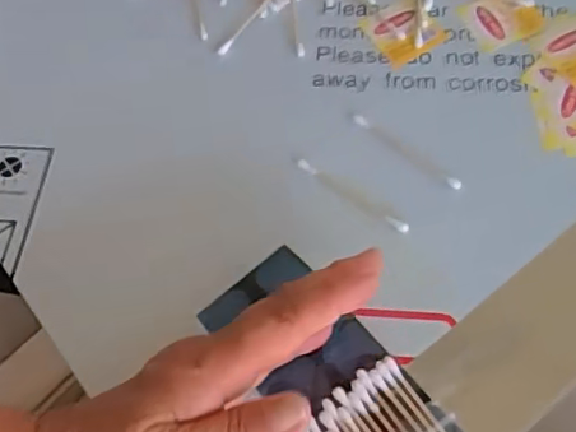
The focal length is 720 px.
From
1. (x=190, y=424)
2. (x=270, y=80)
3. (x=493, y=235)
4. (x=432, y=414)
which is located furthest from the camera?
(x=270, y=80)

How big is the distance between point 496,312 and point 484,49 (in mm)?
166

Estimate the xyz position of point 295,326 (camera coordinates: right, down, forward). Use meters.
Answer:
(0.003, 0.044, 0.285)

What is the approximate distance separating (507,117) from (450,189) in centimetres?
5.7

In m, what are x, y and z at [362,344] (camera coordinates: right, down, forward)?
(0.036, 0.063, 0.352)

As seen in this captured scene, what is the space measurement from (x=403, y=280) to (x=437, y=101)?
0.116 metres

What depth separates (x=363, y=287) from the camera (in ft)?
0.980

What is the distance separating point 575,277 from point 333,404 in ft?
0.438

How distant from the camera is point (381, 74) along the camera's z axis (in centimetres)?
42.7

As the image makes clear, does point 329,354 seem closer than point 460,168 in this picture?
Yes

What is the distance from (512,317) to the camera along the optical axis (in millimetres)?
347

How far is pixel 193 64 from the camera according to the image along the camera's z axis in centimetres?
44.6

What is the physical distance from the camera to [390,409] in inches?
13.05

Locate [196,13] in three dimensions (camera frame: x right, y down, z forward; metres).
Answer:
(-0.057, -0.127, 0.459)

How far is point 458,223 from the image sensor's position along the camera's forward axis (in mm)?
375

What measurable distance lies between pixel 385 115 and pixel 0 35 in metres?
0.268

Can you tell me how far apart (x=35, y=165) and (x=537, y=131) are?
0.285 m

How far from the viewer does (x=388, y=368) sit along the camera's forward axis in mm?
342

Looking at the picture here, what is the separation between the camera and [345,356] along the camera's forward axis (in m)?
0.349

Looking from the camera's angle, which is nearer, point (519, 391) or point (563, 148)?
point (519, 391)

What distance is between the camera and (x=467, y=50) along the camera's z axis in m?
0.429

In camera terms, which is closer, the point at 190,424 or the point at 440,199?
the point at 190,424

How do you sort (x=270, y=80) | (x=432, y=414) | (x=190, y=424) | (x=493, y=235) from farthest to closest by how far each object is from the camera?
(x=270, y=80)
(x=493, y=235)
(x=432, y=414)
(x=190, y=424)
